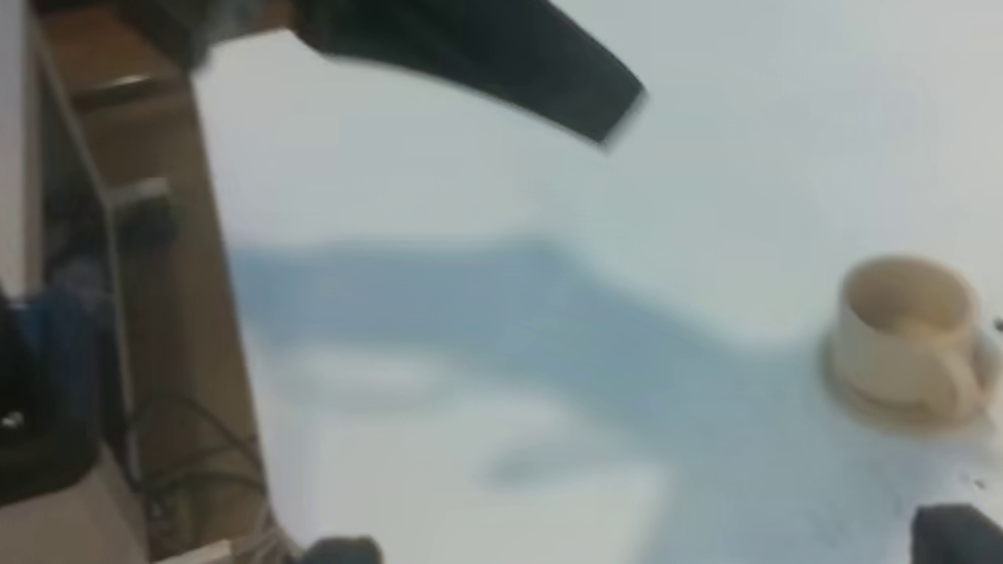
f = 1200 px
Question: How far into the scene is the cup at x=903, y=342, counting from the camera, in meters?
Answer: about 0.459 meters

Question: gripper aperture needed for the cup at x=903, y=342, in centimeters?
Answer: about 5.5 centimeters

